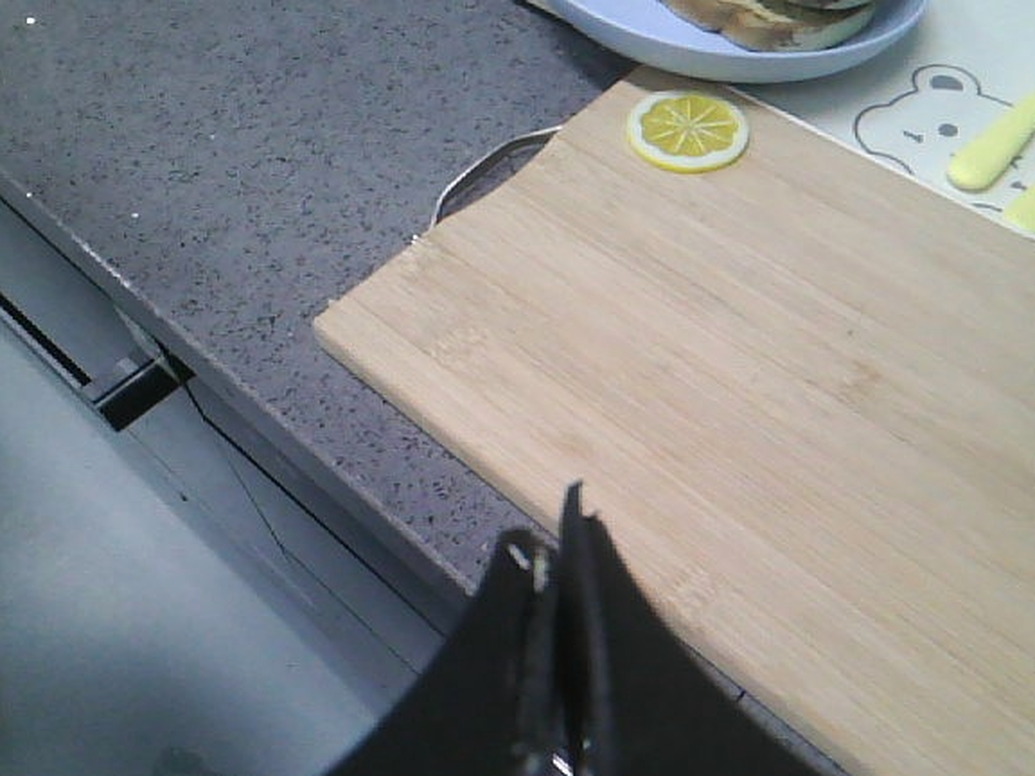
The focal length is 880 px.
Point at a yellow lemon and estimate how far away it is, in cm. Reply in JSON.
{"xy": [685, 130], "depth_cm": 42.8}
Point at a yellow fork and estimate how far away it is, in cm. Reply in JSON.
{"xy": [981, 160], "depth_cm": 43.0}
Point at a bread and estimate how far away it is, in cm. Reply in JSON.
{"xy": [746, 13], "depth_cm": 45.1}
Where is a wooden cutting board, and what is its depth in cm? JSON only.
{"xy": [825, 397], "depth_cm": 34.3}
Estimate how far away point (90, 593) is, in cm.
115.9
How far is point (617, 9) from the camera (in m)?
0.489
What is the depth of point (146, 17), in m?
0.512
